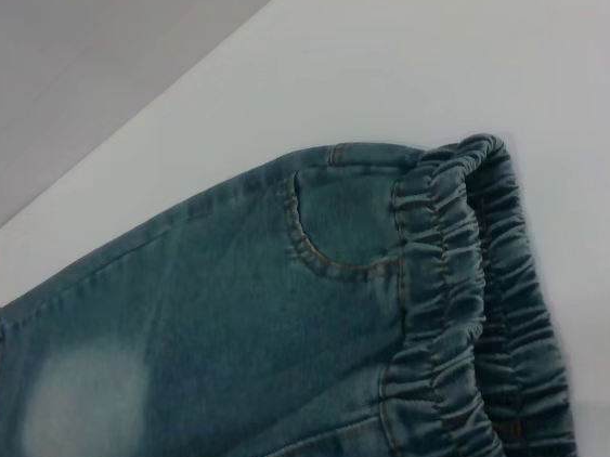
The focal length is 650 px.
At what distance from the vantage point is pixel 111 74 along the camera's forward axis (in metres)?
0.521

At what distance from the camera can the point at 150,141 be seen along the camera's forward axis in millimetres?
545

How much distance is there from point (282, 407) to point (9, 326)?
0.372 metres

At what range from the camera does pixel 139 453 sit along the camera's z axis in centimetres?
43.7

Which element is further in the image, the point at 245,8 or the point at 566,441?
the point at 245,8

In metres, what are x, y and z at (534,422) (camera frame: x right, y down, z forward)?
(0.095, 0.080, 0.272)

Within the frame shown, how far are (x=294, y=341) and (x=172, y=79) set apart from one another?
10.71 inches

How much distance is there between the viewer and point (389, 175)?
0.344 meters

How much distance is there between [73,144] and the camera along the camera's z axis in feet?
1.956

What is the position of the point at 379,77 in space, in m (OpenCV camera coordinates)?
(0.044, -0.090, 0.391)

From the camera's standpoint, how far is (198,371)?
418mm

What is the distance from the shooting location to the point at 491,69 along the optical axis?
341 millimetres

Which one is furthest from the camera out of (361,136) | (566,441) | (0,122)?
(0,122)

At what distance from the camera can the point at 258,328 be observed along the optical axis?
39.3cm

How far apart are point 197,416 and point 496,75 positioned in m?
0.262

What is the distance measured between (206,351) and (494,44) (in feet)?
0.818

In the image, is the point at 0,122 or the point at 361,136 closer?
the point at 361,136

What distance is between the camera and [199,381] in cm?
41.4

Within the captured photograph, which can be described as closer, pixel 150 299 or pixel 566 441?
pixel 566 441

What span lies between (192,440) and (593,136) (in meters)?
0.280

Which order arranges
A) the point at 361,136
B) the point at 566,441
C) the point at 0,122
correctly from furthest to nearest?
the point at 0,122 → the point at 361,136 → the point at 566,441

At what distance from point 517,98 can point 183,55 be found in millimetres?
284

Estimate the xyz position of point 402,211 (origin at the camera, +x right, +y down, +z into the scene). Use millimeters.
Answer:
(49, -8, 328)
